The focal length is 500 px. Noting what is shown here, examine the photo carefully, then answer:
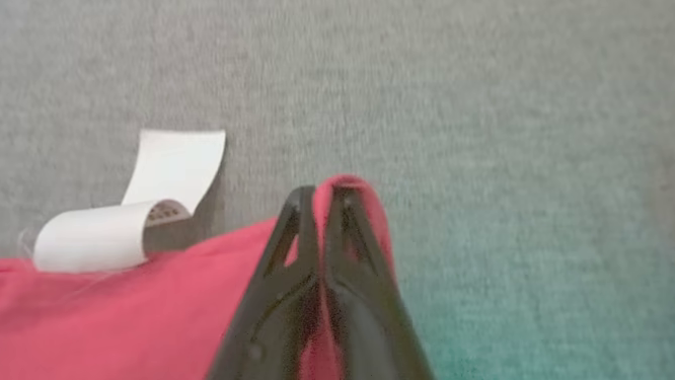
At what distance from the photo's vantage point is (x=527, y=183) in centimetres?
13.0

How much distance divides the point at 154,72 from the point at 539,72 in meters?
0.12

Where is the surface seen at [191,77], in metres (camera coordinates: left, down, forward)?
(0.046, -0.035, 0.152)

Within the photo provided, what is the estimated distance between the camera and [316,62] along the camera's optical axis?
0.498 ft

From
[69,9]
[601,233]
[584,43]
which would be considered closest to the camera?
[601,233]

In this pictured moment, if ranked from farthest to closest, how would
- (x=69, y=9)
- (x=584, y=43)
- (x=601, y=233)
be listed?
1. (x=69, y=9)
2. (x=584, y=43)
3. (x=601, y=233)

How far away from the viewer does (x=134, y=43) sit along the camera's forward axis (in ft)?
0.53

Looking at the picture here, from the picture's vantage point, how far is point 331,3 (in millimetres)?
164

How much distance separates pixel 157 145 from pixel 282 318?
0.09m

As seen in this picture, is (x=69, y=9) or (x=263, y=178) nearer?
(x=263, y=178)

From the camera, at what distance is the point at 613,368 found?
0.11 m

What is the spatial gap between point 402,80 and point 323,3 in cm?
4.2

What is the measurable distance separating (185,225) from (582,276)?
0.323 feet

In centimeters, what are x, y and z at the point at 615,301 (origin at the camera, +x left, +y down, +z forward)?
(-6.3, 2.5, 11.7)

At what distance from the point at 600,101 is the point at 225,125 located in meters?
0.11

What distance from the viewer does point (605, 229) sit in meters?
0.12

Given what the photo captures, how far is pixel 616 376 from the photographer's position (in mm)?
112

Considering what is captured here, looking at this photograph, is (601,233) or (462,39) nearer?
(601,233)

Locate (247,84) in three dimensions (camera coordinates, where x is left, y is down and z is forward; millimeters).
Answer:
(27, -32, 149)

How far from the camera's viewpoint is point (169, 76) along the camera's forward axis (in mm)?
152

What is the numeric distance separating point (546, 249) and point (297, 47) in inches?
3.63

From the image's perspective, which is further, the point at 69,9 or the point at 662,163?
the point at 69,9

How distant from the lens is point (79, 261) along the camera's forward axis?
117mm
